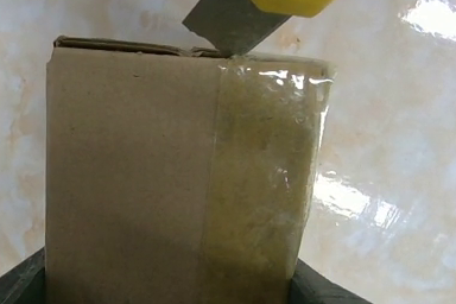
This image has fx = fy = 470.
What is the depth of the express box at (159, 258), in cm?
11.4
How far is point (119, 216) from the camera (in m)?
0.109
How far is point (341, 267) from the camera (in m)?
0.217
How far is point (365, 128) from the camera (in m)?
0.203
